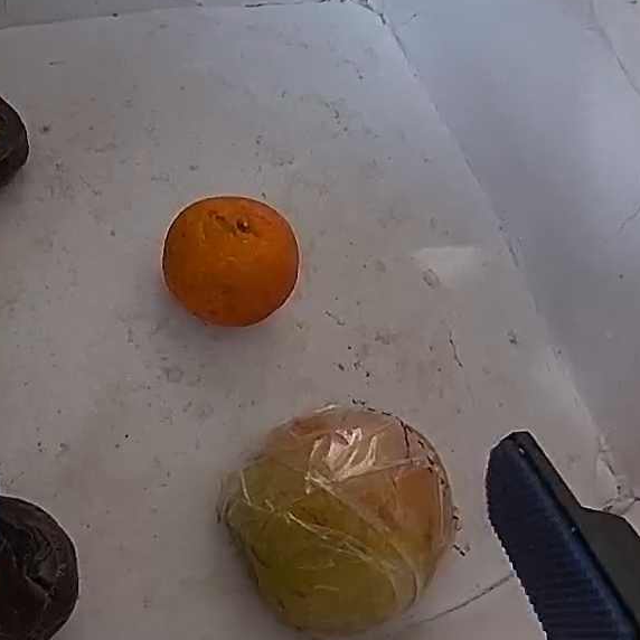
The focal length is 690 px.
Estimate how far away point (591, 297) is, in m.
0.223
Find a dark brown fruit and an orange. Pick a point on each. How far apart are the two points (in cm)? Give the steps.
Dark brown fruit: at (19, 594), depth ~ 13.6 cm
Orange: at (231, 251), depth ~ 18.7 cm
Offset in the image plane ~ 9.0 cm
Depth offset = 18.7 - 13.6 = 5.1 cm
Straight-line distance = sqrt(offset in the image plane**2 + depth offset**2) = sqrt(9.0**2 + 5.1**2) = 10.3 cm
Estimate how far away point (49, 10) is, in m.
0.248
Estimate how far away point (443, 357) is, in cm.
22.3
